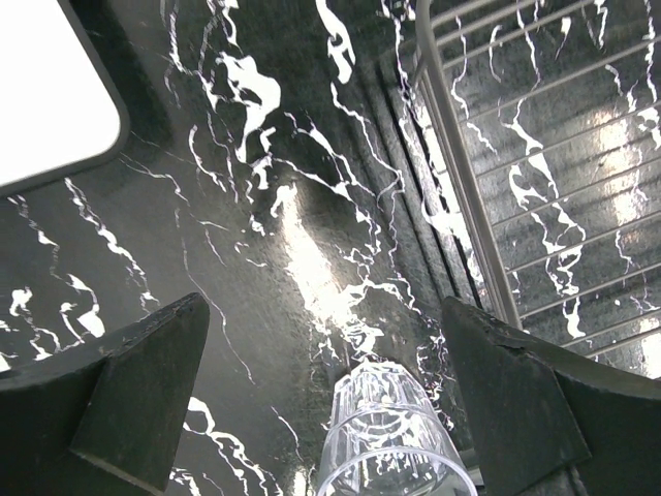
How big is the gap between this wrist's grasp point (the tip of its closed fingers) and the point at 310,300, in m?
0.12

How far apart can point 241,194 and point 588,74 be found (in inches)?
8.25

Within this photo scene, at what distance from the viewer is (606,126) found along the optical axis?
0.759 feet

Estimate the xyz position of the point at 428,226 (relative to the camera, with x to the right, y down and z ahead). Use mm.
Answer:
(59, -15, 249)

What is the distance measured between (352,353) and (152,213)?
0.521 ft

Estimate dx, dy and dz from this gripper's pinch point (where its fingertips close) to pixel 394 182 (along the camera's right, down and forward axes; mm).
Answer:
(39, -61, 92)

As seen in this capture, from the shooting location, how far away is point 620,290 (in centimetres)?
26.3

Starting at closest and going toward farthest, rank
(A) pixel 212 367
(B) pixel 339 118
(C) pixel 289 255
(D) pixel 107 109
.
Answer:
(D) pixel 107 109
(B) pixel 339 118
(C) pixel 289 255
(A) pixel 212 367

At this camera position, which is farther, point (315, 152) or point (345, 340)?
point (345, 340)

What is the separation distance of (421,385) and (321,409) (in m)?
0.07

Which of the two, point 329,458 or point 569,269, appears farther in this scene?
point 569,269

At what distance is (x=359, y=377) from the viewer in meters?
0.27

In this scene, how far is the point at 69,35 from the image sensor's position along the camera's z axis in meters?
0.19

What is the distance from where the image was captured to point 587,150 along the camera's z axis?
235mm

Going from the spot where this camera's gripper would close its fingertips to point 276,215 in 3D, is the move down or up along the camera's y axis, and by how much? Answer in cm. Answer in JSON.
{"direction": "up", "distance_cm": 4.2}

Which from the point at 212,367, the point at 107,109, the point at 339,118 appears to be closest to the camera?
the point at 107,109

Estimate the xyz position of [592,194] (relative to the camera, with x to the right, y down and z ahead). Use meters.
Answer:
(0.159, -0.035, 0.243)

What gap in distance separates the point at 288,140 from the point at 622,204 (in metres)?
0.21

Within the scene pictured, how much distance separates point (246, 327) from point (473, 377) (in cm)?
18.2

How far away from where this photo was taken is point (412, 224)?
24.9 centimetres

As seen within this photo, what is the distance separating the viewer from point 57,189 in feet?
0.79

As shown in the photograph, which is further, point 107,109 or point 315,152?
point 315,152

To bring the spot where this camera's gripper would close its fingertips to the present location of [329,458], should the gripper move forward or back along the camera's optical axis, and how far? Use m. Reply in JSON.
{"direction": "forward", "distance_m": 0.061}

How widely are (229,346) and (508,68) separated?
0.795ft

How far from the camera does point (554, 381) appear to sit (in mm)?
77

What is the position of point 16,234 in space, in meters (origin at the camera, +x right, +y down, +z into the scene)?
(-0.199, -0.011, 0.250)

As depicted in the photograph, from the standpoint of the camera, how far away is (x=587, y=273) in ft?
0.85
